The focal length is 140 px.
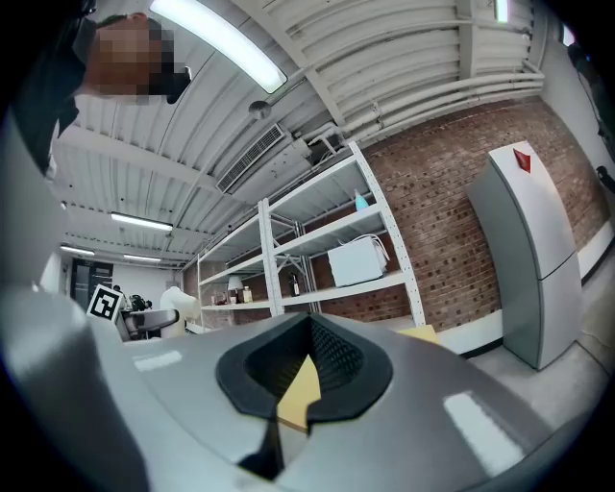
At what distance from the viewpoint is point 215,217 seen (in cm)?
281.1

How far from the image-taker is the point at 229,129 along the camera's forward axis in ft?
4.13

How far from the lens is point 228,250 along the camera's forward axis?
2.02 metres

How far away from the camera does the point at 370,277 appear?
0.77 m

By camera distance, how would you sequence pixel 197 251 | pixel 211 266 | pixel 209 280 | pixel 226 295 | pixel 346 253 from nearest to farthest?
pixel 346 253 → pixel 209 280 → pixel 226 295 → pixel 211 266 → pixel 197 251

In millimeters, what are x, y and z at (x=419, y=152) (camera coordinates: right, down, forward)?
(1155, -956, 1202)

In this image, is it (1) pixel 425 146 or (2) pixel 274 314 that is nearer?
(2) pixel 274 314

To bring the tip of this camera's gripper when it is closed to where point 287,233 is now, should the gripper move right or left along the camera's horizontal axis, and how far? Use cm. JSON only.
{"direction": "left", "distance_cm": 32.1}

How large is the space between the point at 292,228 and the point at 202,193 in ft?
5.84

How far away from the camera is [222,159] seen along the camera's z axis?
162.3 centimetres

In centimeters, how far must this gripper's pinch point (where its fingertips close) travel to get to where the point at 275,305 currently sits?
110.6

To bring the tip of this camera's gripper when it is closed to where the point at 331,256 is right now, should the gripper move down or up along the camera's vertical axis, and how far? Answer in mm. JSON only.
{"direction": "down", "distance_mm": 45}

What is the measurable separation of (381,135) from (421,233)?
1217 millimetres

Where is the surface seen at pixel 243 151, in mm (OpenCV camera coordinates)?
(-898, -1168, 1606)

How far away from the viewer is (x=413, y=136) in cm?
123.8

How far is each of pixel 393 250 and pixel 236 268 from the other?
1.59 meters

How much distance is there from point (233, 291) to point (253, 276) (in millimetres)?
475

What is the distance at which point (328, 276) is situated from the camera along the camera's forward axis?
1548 mm

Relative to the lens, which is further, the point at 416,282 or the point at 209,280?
the point at 209,280

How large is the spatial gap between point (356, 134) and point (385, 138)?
1.381 feet

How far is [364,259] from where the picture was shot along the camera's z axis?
2.620 feet

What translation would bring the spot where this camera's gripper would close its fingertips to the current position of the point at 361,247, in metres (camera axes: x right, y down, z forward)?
(0.295, -0.014, 0.712)

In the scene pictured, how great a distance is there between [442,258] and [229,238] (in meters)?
2.25

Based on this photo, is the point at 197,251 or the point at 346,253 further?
the point at 197,251

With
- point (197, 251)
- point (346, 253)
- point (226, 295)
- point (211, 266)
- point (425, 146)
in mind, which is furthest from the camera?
point (197, 251)

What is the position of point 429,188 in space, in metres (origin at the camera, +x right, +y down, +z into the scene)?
(1.134, -0.506, 1.137)

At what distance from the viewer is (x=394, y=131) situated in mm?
1328
